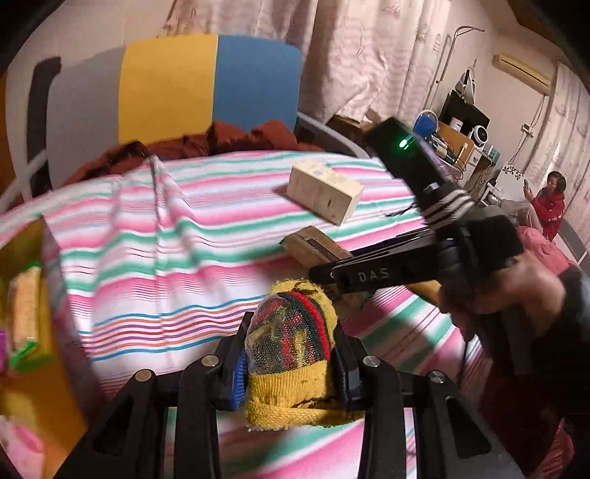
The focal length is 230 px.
Query: Tell me the distance from the viewpoint to pixel <287, 451>. [inches] No need to be exact.
Result: Maybe 4 inches.
Query: Tell me the distance from the viewpoint to pixel <253, 261>. [inches] No need to be exact.
Result: Maybe 9 inches.
Query: Tell me the distance from the viewpoint to pixel <280, 68>. [inches] No need to be exact.
Result: Maybe 28 inches.
